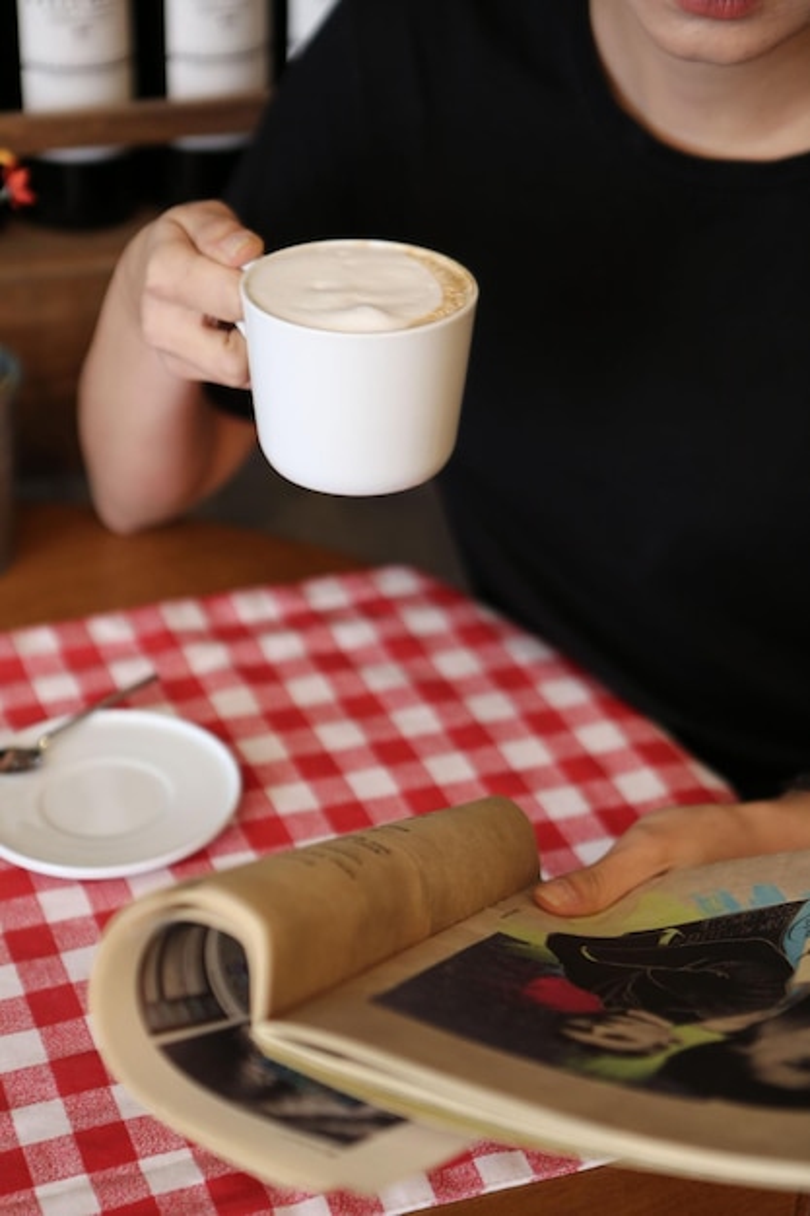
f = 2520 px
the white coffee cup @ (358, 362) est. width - 9.0 cm
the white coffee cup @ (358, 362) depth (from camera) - 86.5 cm
